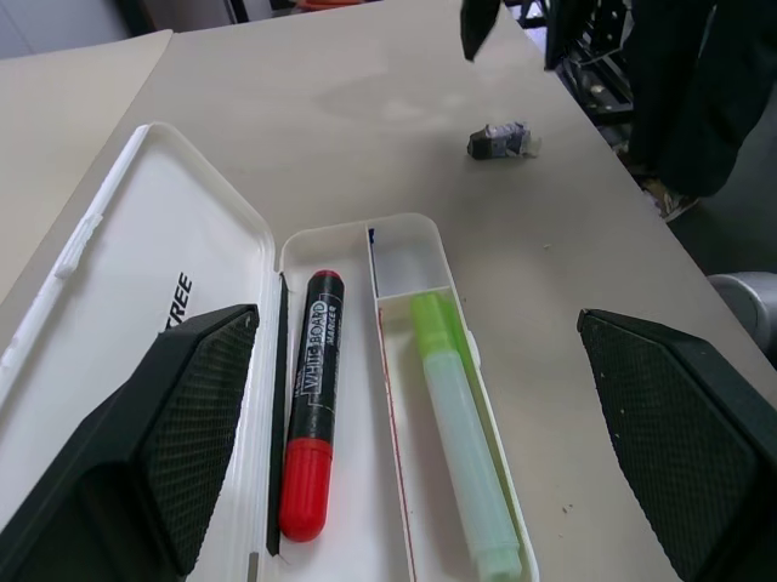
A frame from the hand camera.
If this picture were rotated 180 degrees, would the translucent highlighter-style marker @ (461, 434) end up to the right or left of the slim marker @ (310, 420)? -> left
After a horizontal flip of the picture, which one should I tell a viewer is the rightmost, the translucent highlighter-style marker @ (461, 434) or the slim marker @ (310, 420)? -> the slim marker
